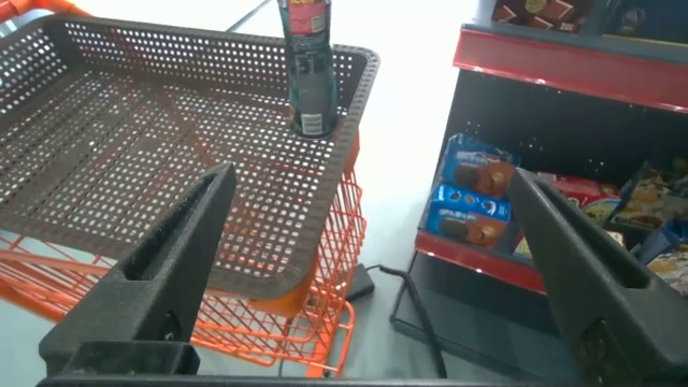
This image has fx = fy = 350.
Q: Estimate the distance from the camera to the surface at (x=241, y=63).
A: 510 mm
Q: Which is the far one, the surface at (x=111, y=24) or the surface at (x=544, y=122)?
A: the surface at (x=544, y=122)
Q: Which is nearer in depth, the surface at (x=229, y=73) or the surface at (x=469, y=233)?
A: the surface at (x=229, y=73)
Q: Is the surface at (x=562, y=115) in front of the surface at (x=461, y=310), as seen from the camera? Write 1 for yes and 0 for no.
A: 1
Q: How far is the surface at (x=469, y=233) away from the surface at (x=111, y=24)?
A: 658 mm
